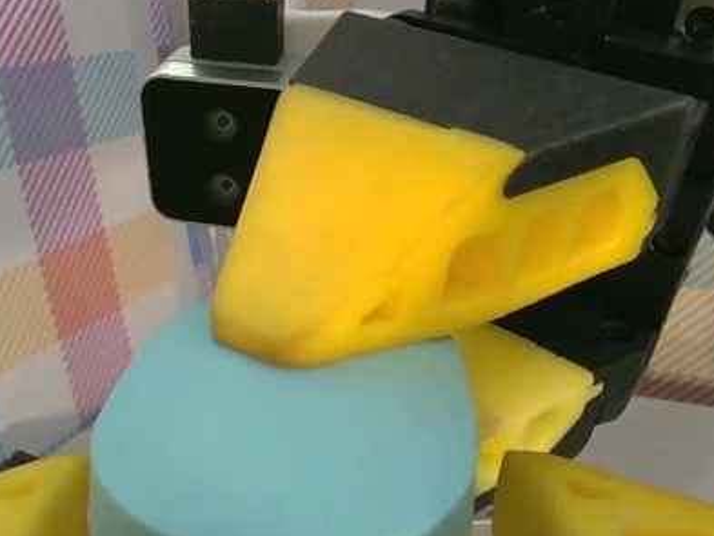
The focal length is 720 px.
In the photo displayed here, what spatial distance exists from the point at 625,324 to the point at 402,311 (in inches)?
3.27

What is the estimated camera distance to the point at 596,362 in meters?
0.141

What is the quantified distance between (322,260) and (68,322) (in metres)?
0.670

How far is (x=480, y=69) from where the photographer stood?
0.095 meters

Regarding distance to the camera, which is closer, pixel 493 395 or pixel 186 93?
pixel 493 395

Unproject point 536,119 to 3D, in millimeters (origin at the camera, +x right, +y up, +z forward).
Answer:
(22, 18, 87)

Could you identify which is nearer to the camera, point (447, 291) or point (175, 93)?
point (447, 291)

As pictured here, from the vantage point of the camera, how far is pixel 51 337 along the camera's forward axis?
670mm

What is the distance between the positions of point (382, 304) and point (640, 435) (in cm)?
57.2

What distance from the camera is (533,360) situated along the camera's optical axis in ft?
0.453

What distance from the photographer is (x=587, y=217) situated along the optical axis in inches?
3.84

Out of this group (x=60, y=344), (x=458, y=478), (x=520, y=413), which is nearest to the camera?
(x=458, y=478)

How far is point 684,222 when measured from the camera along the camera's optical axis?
0.444 ft

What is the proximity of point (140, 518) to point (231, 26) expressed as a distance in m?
0.130

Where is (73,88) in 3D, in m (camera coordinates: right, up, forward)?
(-0.280, 0.178, 0.676)

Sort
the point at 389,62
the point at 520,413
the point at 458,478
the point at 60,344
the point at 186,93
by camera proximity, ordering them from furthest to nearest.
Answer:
the point at 60,344
the point at 186,93
the point at 520,413
the point at 389,62
the point at 458,478

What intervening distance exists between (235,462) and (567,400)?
8.0 centimetres

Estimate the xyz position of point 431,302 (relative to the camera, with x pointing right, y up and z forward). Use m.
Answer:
(0.009, -0.004, 0.087)

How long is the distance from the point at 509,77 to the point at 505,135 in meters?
0.015

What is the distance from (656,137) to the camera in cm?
9.6

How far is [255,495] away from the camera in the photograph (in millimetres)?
68

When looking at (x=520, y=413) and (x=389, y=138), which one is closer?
(x=389, y=138)

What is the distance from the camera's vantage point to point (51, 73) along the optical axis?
2.131ft
